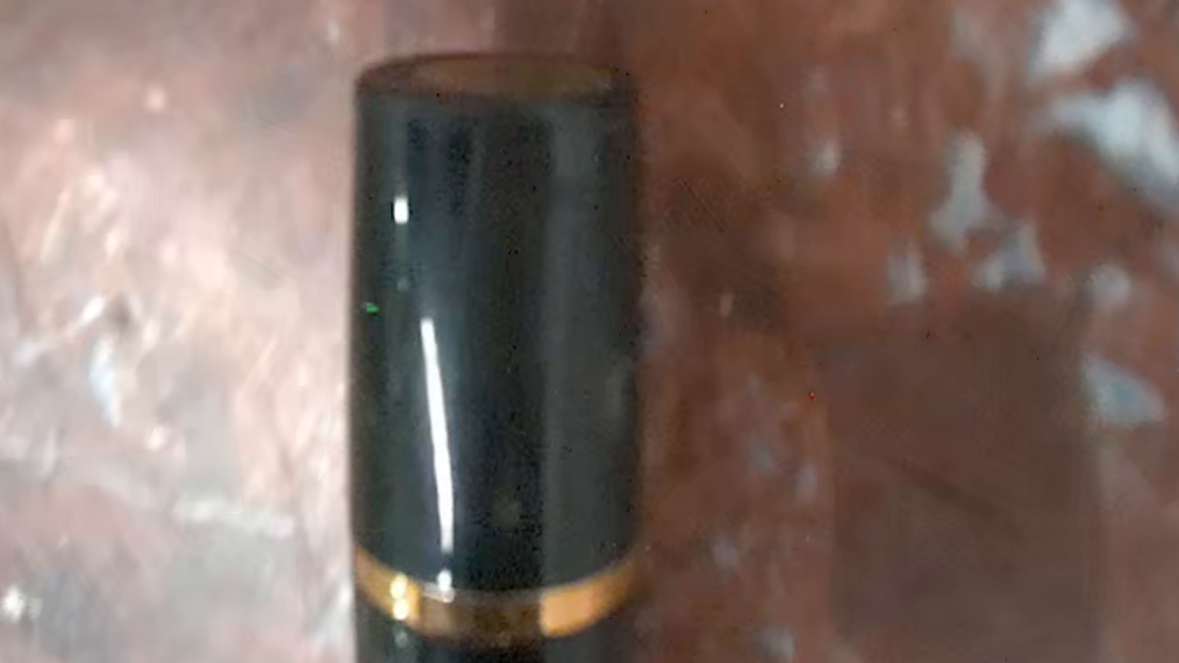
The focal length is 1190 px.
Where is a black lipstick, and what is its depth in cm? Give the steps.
Location: (492, 367)
Endpoints: (357, 635), (628, 635)
Size in the image = 628 − 357 = 271 px
True size ≈ 1.8 cm
Distance = focal length × true size / size in the image = 1190 × 1.8 / 271 = 7.9 cm
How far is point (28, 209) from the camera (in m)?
0.102
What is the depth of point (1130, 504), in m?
0.088
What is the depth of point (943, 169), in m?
0.085
